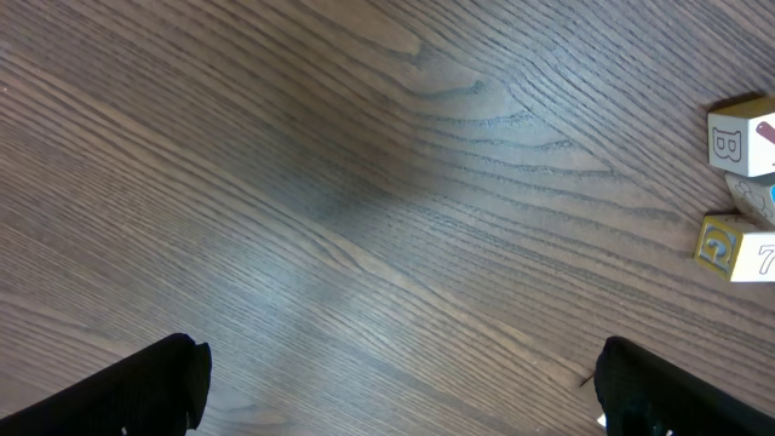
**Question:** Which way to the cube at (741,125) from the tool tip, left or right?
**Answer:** right

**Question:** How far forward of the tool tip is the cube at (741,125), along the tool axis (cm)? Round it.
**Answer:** 12

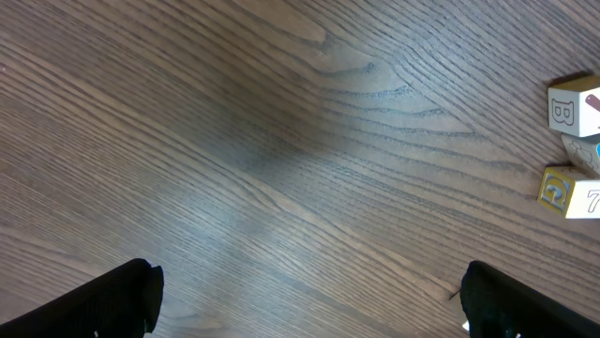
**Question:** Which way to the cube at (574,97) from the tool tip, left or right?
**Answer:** right

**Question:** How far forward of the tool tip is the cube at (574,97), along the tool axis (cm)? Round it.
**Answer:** 12

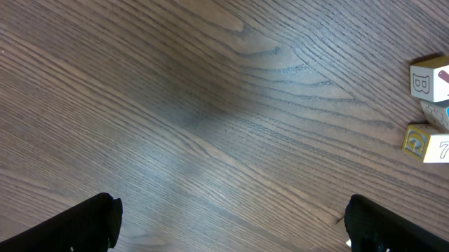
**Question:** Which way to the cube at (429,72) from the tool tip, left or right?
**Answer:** right

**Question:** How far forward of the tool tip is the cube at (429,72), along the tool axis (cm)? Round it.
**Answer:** 12

